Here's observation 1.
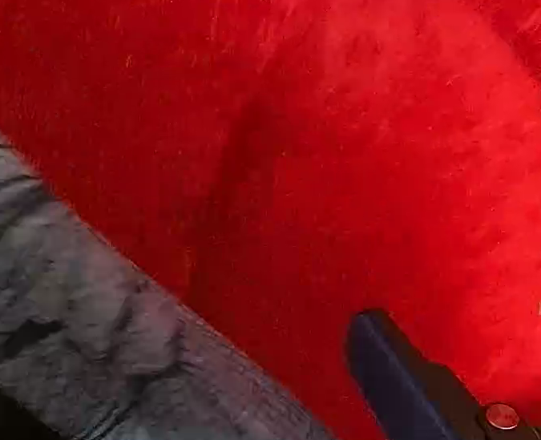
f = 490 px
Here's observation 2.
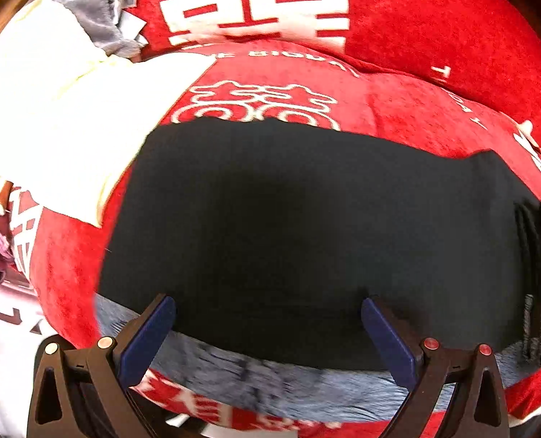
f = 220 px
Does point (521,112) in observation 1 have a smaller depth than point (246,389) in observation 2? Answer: no
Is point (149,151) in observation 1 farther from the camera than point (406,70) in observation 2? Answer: no
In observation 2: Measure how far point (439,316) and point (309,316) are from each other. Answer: around 8.2 cm
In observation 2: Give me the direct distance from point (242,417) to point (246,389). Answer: around 5.1 cm
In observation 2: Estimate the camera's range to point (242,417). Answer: around 10.8 cm
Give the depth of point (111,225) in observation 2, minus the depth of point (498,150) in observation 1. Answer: -7.5 cm
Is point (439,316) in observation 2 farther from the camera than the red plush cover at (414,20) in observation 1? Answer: no
